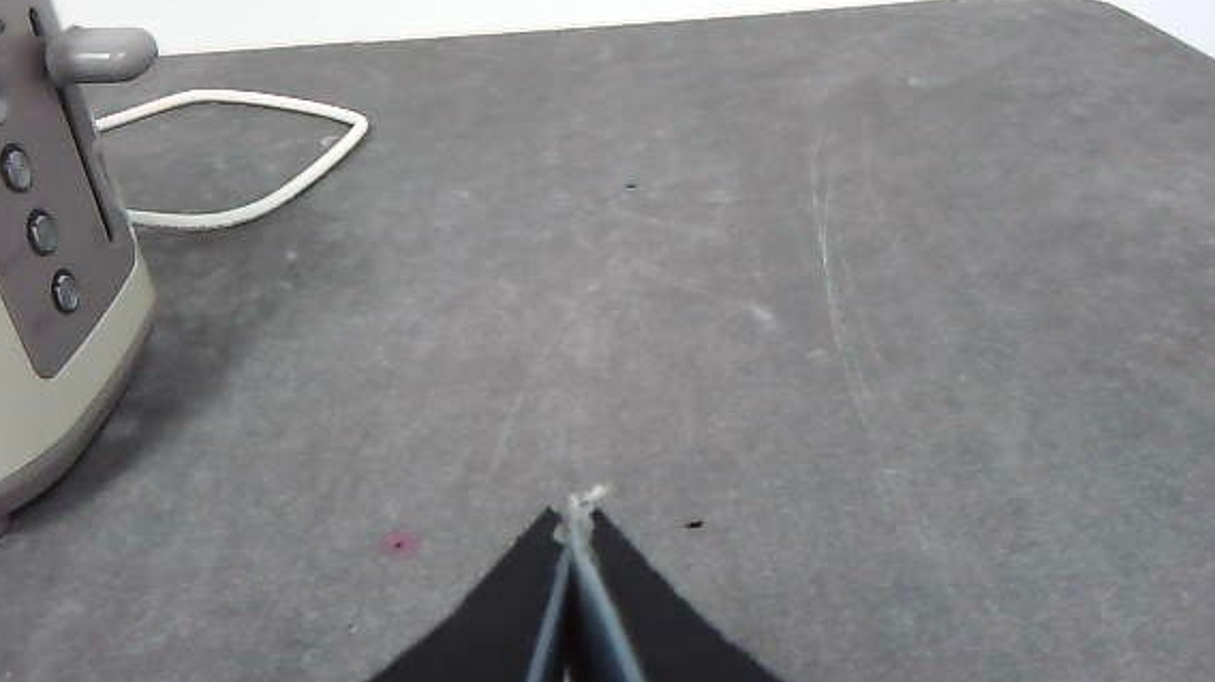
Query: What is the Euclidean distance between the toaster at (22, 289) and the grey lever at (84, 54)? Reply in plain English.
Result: Going straight from the toaster at (22, 289) to the grey lever at (84, 54) covers 7.4 cm.
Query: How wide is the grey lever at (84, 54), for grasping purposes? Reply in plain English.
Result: The real-world width of the grey lever at (84, 54) is close to 1.6 cm.
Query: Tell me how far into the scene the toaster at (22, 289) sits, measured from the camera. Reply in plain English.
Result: From the viewpoint of this photo, the toaster at (22, 289) is 28.4 cm away.
